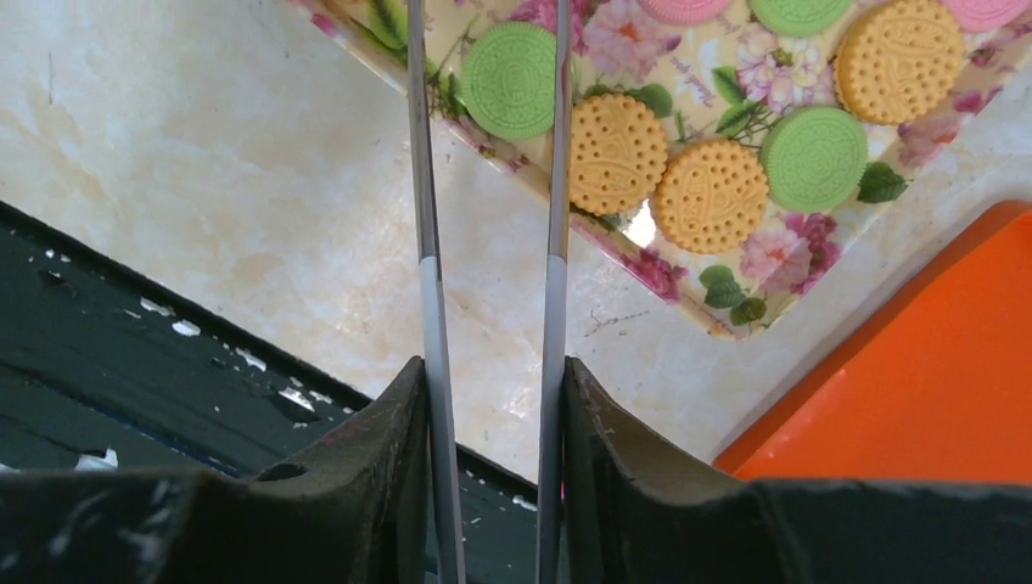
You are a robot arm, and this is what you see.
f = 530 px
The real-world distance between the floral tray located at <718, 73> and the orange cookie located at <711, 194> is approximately 4.9cm.
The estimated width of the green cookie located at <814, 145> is 4.4cm.
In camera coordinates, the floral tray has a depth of 21.6cm.
